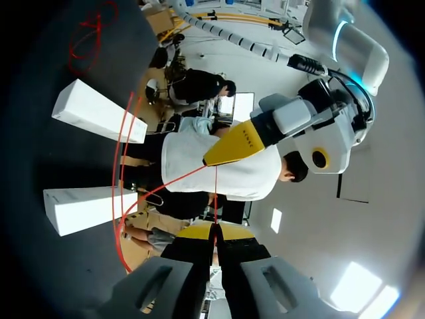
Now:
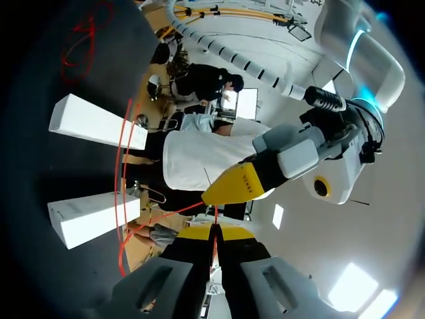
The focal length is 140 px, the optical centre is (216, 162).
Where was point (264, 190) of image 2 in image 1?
[264, 145]
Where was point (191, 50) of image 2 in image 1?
[188, 55]
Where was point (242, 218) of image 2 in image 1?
[240, 223]
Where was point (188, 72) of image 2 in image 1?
[186, 76]
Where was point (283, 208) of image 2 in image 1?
[281, 212]
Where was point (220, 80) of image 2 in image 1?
[217, 86]
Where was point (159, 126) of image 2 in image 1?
[157, 129]
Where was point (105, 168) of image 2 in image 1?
[104, 162]
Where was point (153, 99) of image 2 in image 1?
[150, 103]
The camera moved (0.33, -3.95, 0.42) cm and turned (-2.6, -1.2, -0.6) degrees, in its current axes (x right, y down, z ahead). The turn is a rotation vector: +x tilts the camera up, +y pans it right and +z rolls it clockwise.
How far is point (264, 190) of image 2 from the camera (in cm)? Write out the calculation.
Match in image 1: (264, 145)
Lens distortion: small
Corrected for the turn = (264, 145) rotated by (2.6, 1.2, 0.6) degrees = (268, 139)
Shift in y = 139 - 190 = -51 px
Pixels from centre = 139 - 162 = -23 px
Depth = (focal length * move down - pixels from centre * move ahead) / shift = (140 * (-3.95) - (-23) * 0.42) / (-51) = (-553 - (-9.66)) / (-51) = -543.34 / (-51) = 10.7 cm
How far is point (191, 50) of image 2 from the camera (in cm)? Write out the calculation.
Match in image 1: (188, 55)
Lens distortion: too large to triangulate
Estimated depth ~ 207.0 cm
